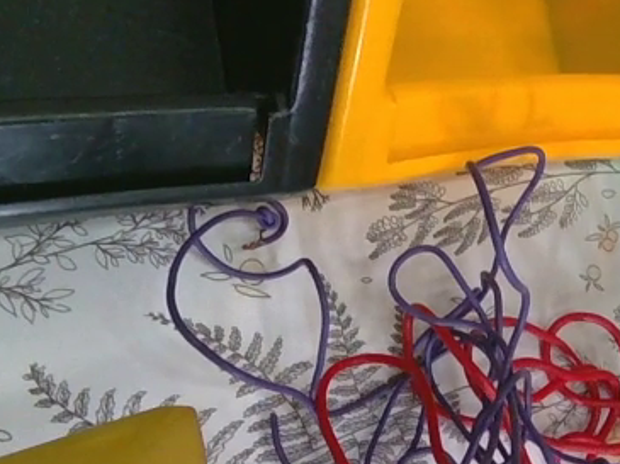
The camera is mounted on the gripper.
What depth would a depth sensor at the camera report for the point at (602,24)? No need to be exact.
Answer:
Roughly 20cm
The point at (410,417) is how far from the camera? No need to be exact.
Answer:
Roughly 19cm
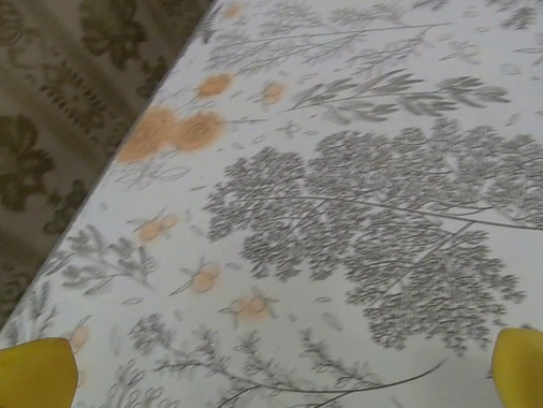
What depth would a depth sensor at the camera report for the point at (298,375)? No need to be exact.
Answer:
Roughly 15cm
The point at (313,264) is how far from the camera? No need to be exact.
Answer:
Roughly 18cm
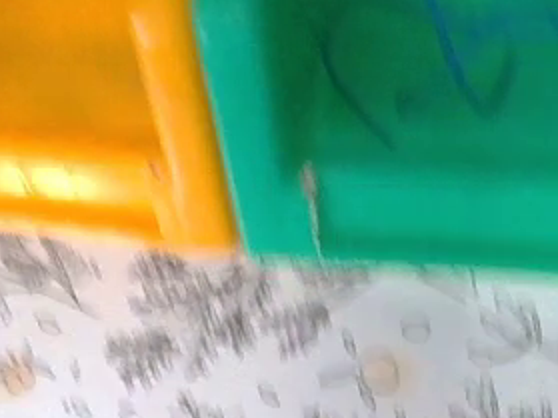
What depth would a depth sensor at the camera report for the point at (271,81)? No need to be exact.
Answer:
Roughly 12cm
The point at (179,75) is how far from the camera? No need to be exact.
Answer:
Roughly 12cm
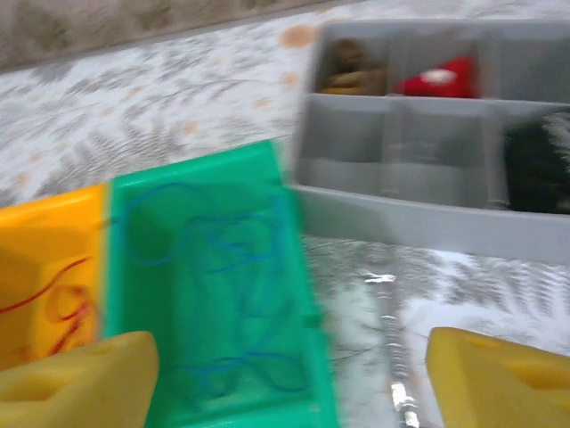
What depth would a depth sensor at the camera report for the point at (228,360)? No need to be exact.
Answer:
Roughly 25cm
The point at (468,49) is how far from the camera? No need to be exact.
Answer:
Roughly 27cm
